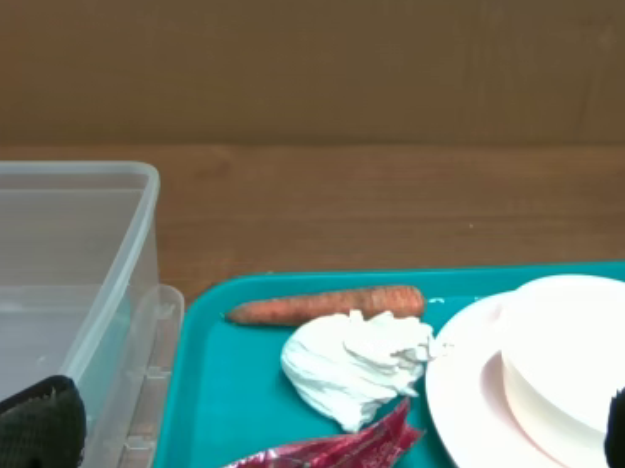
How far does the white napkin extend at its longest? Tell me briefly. About 7.6 cm.
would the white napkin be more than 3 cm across yes
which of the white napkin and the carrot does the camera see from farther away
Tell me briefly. The carrot is further.
